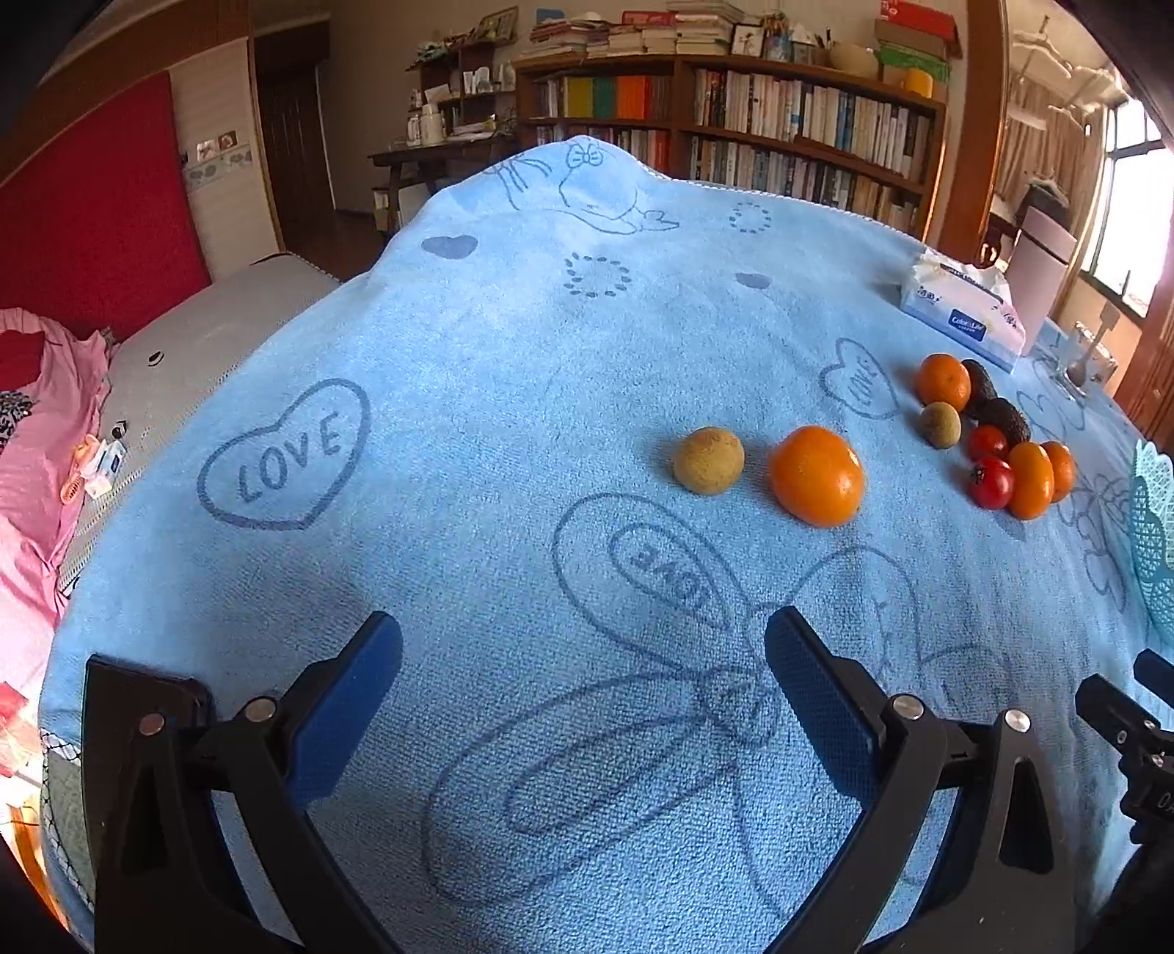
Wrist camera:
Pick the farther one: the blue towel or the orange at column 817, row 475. The orange
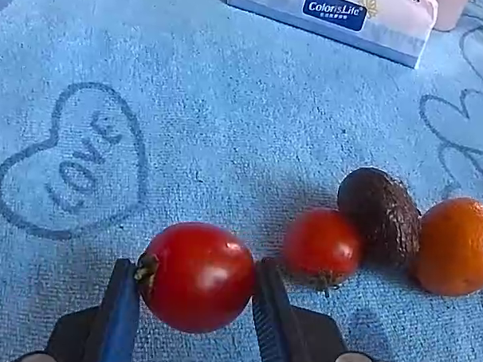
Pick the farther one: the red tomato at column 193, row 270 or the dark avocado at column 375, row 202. The dark avocado
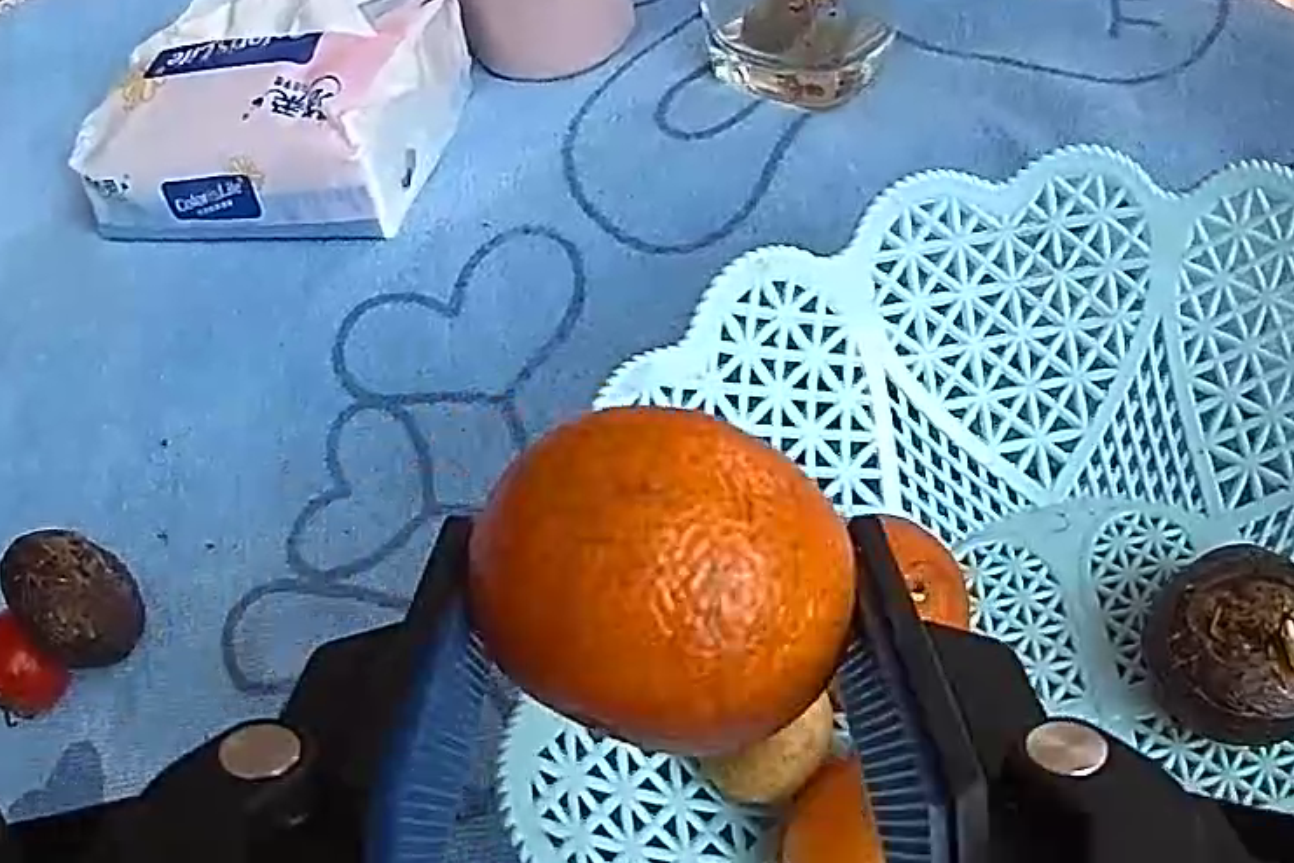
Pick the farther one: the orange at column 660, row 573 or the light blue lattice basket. The light blue lattice basket
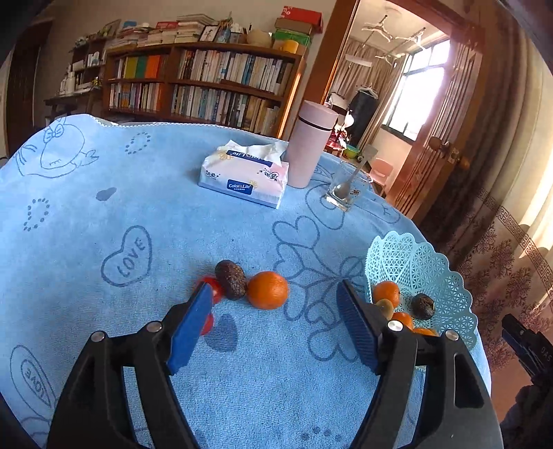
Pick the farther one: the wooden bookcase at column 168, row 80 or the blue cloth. The wooden bookcase
